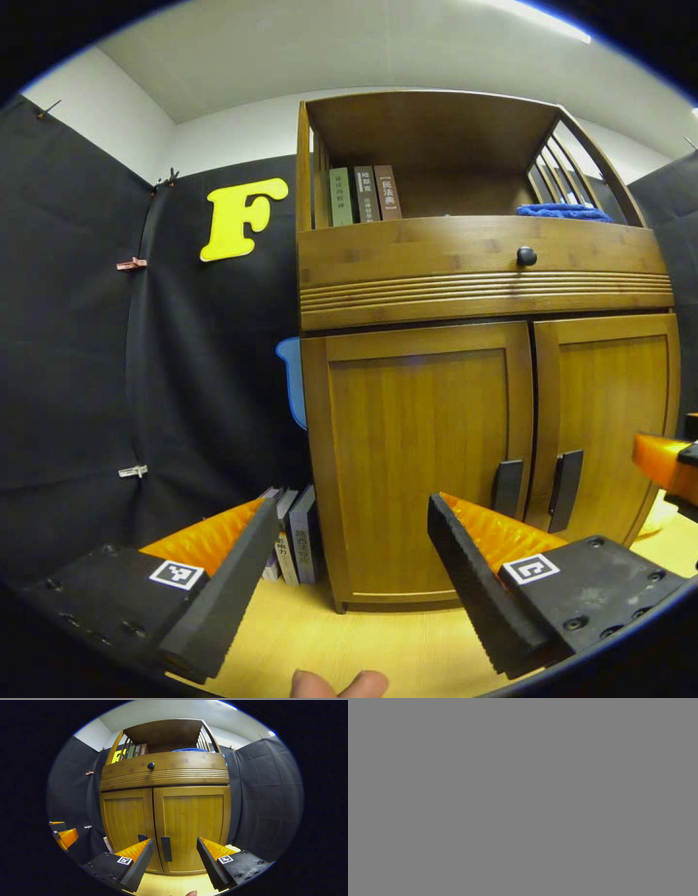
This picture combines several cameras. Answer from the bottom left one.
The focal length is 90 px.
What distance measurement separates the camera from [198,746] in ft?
1.979

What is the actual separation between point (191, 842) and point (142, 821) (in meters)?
0.191

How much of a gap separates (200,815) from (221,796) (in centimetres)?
10.3

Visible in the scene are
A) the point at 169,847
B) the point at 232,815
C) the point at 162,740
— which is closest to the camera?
the point at 169,847

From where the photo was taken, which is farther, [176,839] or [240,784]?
[240,784]

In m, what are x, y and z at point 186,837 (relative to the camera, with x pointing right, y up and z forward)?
(0.039, -0.146, 0.275)

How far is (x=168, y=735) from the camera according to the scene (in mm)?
530

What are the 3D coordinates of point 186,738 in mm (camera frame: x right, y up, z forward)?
(110, 617, 578)

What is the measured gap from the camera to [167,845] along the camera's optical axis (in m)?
0.256

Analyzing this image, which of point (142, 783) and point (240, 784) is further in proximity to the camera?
point (240, 784)

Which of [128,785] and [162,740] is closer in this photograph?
[128,785]

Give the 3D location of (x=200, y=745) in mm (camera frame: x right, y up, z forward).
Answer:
(220, 520, 575)

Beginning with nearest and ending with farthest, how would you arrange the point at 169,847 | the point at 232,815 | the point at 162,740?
the point at 169,847 < the point at 162,740 < the point at 232,815

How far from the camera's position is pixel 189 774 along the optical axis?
0.271 meters

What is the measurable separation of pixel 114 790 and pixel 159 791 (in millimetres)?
189

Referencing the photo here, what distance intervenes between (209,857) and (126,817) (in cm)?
30.2

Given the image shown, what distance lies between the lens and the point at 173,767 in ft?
0.899

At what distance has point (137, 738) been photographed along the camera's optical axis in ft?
1.649

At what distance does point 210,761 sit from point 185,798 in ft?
0.595

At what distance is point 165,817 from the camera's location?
0.277 m

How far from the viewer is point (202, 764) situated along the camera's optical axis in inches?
10.63

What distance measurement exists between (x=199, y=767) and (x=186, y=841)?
29.4 cm

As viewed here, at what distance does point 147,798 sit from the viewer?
279 millimetres
